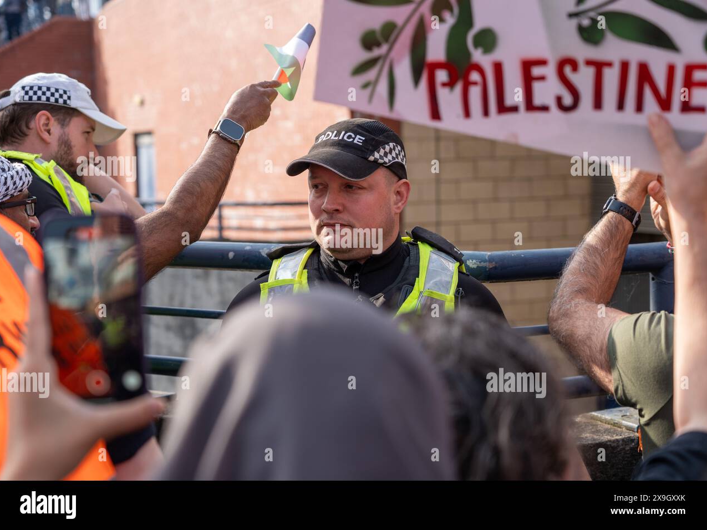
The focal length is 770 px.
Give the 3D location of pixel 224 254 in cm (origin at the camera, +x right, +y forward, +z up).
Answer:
(-62, 374, 5)

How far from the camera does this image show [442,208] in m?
11.3

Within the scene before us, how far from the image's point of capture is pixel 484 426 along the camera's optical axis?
3.77ft

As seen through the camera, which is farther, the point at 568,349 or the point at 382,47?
the point at 568,349

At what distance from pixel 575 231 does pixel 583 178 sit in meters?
0.83

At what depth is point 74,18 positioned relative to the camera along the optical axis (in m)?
20.9

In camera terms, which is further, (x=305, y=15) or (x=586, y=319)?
(x=305, y=15)

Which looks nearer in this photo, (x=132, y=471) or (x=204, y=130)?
(x=132, y=471)

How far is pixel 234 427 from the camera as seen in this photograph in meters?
0.86

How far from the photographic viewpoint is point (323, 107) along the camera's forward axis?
12265 mm

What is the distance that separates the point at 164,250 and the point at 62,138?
4.35 ft

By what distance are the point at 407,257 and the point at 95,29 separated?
66.0 ft

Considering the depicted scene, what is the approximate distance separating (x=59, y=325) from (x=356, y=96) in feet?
2.25

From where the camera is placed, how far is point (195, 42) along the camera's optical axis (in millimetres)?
16293

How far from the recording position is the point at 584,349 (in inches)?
86.5

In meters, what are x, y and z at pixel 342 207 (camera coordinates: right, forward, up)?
(-0.04, 3.11, 0.23)

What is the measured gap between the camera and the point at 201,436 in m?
0.90

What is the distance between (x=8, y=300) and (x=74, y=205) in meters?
1.71

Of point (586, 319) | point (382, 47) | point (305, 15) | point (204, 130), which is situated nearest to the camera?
point (382, 47)

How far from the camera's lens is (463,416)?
3.79ft

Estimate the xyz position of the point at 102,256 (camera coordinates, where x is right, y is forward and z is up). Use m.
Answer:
(-0.42, 1.31, 0.01)

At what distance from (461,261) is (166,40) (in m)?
15.9

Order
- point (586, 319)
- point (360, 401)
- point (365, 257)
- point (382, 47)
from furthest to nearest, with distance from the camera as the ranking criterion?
point (365, 257) > point (586, 319) > point (382, 47) > point (360, 401)
